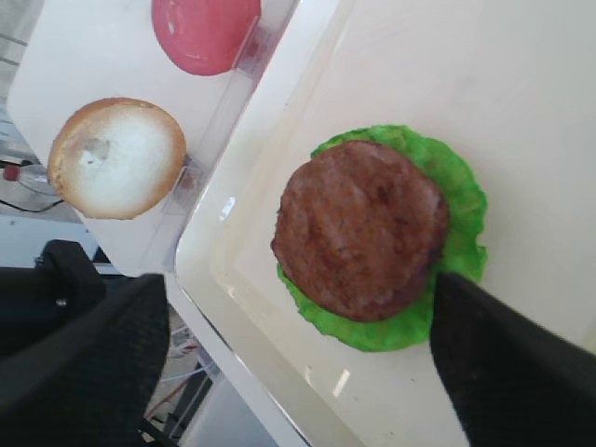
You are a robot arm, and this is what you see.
Distance from the fingertips to the racked meat patty: ten centimetres.
